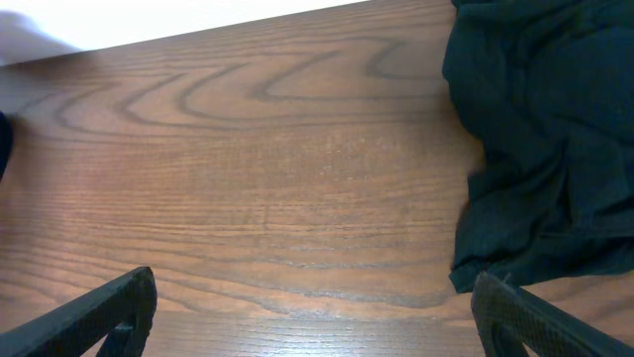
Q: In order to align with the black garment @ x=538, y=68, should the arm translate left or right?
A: Hmm, right.
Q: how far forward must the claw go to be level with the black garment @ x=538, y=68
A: About 0.22 meters.
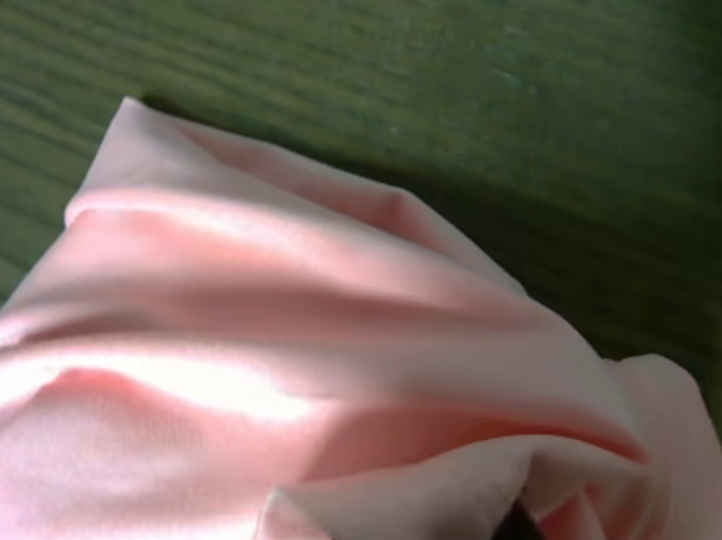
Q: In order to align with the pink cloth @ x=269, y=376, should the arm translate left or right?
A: Hmm, left.
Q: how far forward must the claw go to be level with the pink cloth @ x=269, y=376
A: About 0.04 meters.
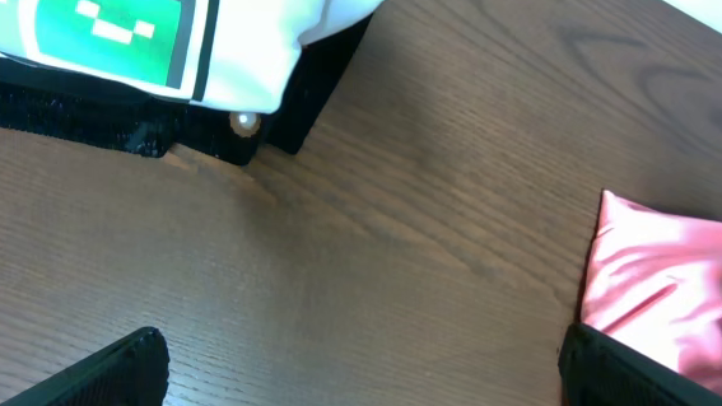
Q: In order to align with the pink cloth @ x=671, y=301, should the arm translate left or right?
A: Hmm, right.
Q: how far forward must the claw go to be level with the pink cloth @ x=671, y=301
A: About 0.22 meters.
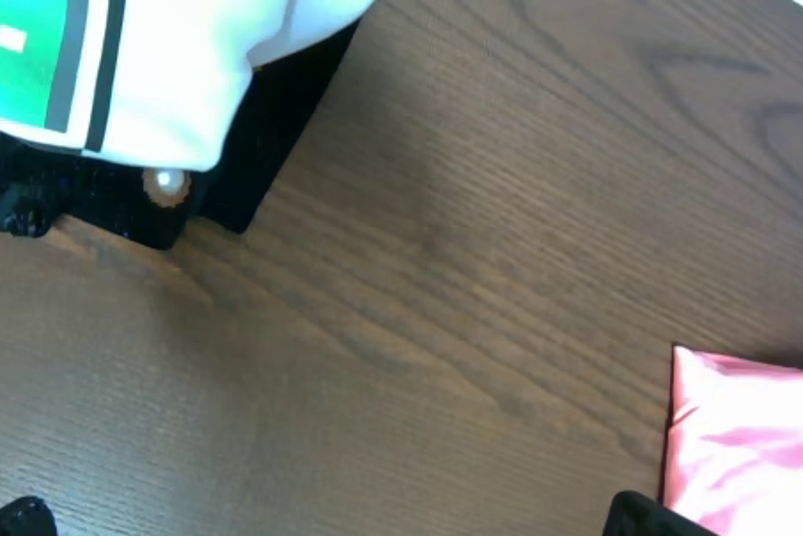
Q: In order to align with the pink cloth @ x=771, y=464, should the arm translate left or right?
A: Hmm, right.
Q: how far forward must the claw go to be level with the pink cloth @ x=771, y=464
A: About 0.20 meters.
